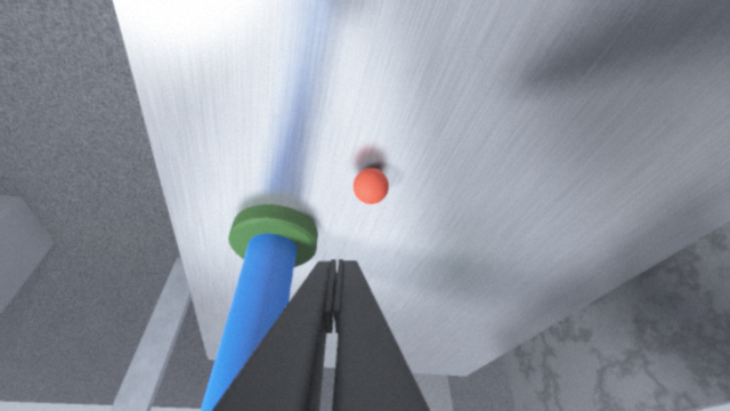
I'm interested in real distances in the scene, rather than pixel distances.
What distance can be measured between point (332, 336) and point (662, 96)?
1.743 ft

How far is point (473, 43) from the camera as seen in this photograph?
21.1 centimetres

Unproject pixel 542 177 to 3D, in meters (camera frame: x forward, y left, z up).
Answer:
(0.299, -0.161, 0.025)

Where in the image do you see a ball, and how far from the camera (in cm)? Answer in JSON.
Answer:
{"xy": [371, 186], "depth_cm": 26.7}

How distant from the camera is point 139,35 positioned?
0.20 m

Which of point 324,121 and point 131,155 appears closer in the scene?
point 324,121

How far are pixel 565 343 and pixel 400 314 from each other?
39.5cm

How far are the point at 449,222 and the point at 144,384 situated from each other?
1.31 metres

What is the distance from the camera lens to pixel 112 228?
131.2cm

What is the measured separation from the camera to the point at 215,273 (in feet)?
1.36

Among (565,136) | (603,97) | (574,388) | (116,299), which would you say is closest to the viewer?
(603,97)

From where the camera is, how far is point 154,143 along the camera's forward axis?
0.868ft

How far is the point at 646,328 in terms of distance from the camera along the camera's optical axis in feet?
1.72

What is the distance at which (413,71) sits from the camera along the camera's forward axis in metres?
0.22

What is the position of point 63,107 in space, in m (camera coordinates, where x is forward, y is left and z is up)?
(0.913, 0.838, 0.271)

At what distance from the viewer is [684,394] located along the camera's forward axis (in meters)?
0.46

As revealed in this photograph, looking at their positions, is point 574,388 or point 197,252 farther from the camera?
point 574,388

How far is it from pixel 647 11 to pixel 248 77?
253 millimetres
